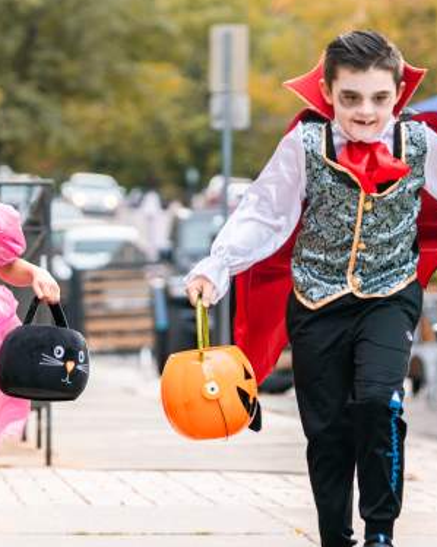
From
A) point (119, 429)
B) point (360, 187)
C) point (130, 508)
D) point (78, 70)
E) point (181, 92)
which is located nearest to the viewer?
point (360, 187)

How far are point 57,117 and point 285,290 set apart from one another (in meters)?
47.3

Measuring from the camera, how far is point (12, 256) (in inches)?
310

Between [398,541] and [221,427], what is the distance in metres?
2.43

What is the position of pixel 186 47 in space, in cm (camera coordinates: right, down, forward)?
(-84, -590, 6081)

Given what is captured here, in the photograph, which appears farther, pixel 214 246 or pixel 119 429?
pixel 119 429

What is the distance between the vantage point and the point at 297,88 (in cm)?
718

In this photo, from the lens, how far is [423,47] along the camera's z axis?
64567 mm

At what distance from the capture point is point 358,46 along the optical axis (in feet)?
23.1

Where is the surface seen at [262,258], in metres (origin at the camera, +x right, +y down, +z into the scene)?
(0.14, -0.05, 7.20)

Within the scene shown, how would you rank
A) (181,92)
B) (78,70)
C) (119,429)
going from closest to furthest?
(119,429), (78,70), (181,92)

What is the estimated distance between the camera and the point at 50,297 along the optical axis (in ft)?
24.3

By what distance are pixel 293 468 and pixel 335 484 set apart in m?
5.82

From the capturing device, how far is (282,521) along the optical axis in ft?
32.3

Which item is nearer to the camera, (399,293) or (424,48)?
(399,293)

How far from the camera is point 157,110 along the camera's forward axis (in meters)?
58.5

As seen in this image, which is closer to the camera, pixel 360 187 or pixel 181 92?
pixel 360 187

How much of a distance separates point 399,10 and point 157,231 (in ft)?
56.8

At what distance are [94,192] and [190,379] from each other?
199 ft

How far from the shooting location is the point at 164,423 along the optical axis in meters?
16.8

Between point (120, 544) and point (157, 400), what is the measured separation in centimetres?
1085

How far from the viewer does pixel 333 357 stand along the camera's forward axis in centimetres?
711

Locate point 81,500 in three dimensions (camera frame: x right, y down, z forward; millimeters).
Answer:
(-625, 1032, 10656)
